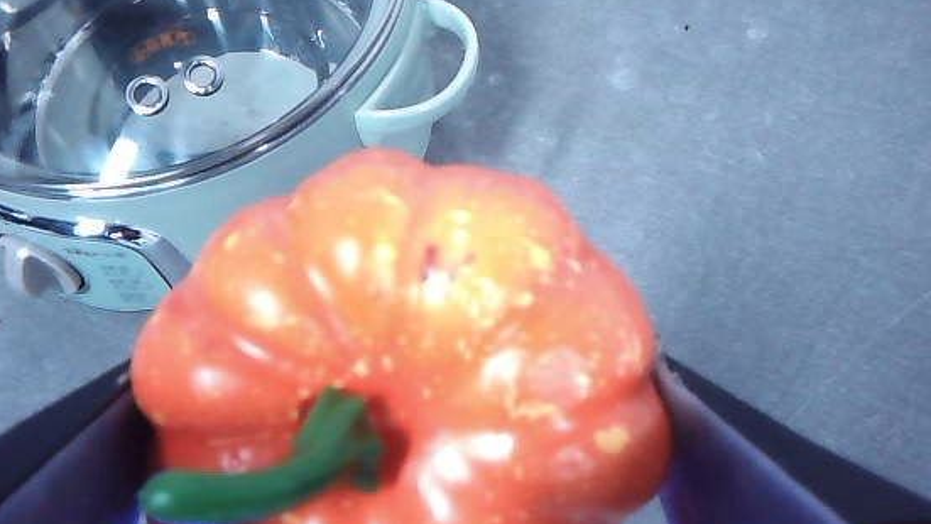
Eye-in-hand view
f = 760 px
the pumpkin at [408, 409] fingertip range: 33 millimeters
